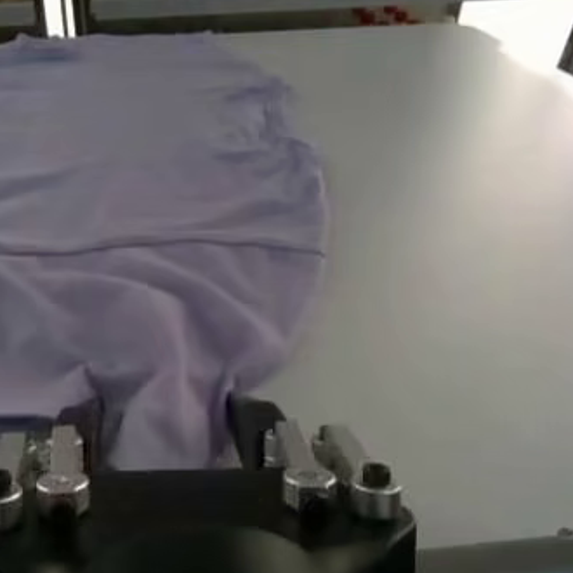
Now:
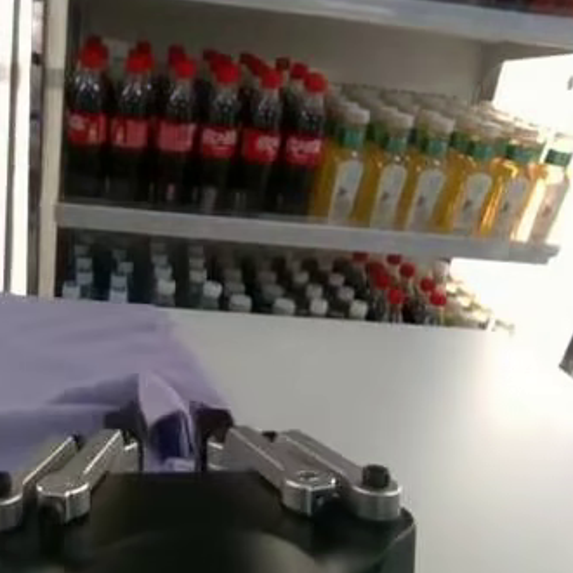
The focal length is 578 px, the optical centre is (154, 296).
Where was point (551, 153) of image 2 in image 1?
out of view
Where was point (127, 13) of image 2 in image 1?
out of view
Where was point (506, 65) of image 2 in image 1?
out of view
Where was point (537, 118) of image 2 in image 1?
out of view
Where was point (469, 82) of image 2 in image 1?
out of view
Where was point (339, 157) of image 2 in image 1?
out of view
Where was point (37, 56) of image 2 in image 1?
out of view
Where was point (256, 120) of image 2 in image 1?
out of view
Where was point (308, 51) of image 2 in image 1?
out of view
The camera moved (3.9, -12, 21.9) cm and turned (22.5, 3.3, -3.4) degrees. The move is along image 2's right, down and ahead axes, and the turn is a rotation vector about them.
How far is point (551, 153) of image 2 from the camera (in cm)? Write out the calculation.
Same point in image 1: out of view, so can't triangulate
Depth ≈ 96.4 cm
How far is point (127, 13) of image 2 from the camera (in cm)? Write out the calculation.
Same point in image 1: out of view, so can't triangulate
Depth ≈ 113.2 cm
